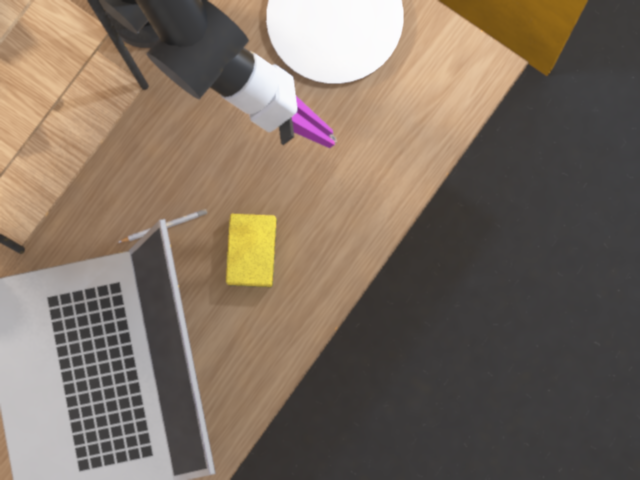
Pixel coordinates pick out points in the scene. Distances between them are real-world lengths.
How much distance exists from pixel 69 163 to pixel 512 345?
0.995 metres

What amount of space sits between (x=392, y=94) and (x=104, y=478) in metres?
0.719

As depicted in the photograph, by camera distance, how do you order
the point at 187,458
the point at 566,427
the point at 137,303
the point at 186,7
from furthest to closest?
1. the point at 566,427
2. the point at 137,303
3. the point at 187,458
4. the point at 186,7

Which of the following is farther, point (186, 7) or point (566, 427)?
point (566, 427)

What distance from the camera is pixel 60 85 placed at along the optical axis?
192.7 cm

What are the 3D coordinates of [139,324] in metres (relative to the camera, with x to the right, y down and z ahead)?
(-0.269, 0.126, 2.183)

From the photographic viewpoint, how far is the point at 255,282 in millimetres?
2170

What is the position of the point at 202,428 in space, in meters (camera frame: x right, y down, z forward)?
(-0.157, 0.252, 1.959)

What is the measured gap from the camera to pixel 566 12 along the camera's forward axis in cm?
247.9

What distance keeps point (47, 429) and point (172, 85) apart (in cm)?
55.2

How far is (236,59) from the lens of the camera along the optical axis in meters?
1.900

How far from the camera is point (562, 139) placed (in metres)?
2.847

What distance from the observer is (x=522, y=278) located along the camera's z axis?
9.226ft

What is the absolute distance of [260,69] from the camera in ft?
6.324

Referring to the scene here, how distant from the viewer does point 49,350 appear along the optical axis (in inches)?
85.87

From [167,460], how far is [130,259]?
0.304m

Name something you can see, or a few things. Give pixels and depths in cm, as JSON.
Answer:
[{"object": "pencil", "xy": [168, 223], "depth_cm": 220.7}, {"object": "sponge", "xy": [251, 250], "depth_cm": 217.6}]

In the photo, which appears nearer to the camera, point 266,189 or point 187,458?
point 187,458
